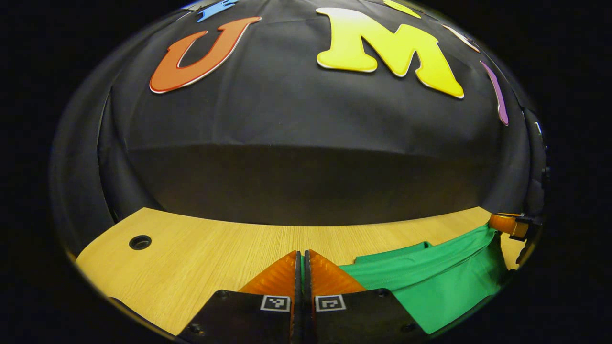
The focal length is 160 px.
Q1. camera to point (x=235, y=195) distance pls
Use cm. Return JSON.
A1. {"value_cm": 22.9}

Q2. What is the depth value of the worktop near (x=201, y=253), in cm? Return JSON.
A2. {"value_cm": 17.0}

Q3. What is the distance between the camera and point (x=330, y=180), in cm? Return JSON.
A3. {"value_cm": 23.0}

